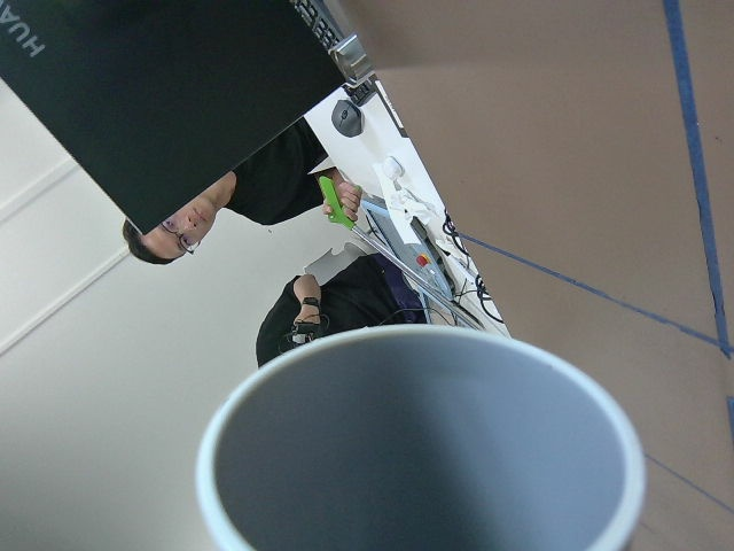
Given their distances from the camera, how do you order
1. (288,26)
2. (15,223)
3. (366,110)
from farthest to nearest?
(15,223) → (366,110) → (288,26)

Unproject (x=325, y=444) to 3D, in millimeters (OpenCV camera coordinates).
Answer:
(-12, 46, 141)

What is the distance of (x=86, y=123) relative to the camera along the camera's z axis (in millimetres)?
577

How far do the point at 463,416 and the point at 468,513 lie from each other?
1.34 inches

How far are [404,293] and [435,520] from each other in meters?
1.781

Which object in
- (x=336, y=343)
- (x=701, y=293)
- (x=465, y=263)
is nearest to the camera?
(x=336, y=343)

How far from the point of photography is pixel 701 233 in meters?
0.431

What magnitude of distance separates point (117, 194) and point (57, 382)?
2.272 metres

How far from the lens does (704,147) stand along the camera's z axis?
1.218 feet

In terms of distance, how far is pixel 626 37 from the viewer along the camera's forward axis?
14.14 inches

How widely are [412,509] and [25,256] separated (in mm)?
2537

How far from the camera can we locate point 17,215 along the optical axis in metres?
2.169

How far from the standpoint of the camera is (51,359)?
2.405 metres

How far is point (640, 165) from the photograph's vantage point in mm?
432

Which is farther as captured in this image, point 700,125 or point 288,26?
point 288,26

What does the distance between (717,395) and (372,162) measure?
2.727ft

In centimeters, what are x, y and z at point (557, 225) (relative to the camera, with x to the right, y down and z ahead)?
(21.2, -5.4, 59.3)

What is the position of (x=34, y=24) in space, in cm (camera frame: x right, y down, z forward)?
(-35.5, -26.5, 56.1)

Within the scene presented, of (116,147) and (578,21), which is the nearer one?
(578,21)

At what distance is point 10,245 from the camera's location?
7.189 feet

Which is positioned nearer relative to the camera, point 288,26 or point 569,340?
point 288,26

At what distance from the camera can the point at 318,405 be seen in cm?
13.8

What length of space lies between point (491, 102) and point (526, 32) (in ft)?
0.344
